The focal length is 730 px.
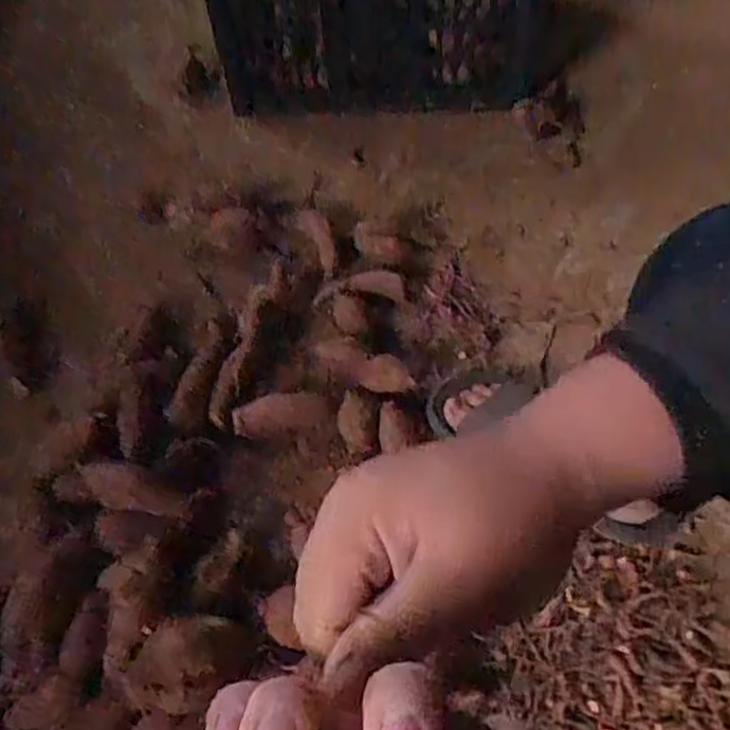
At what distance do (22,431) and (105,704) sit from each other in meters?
0.43

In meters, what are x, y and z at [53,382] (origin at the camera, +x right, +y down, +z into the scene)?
(-0.434, 0.024, 1.018)

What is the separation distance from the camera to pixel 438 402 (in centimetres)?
92.1

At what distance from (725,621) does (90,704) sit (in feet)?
2.18

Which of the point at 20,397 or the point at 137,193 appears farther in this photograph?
the point at 137,193

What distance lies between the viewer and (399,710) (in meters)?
0.18

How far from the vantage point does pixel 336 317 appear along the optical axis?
100.6 cm

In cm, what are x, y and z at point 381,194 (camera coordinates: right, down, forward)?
(2.8, -29.3, 125.1)

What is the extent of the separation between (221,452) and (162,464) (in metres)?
0.07

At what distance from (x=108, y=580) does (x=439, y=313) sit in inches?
21.41

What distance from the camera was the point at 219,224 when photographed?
1111 mm

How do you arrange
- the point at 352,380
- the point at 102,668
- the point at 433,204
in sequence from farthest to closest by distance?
the point at 433,204 > the point at 352,380 > the point at 102,668

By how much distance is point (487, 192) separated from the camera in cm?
113.4

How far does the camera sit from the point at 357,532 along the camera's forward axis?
0.26 metres

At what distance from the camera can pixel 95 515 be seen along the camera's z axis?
2.679 feet

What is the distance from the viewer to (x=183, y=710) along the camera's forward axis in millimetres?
699

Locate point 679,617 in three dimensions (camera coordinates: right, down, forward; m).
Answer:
(0.338, 0.271, 0.784)

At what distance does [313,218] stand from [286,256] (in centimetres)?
7.2

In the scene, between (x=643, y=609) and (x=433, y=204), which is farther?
(x=433, y=204)

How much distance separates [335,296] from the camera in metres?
1.02

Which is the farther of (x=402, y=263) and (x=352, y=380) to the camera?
(x=402, y=263)

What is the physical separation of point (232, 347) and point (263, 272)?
197 mm

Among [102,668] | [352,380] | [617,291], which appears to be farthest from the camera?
[617,291]
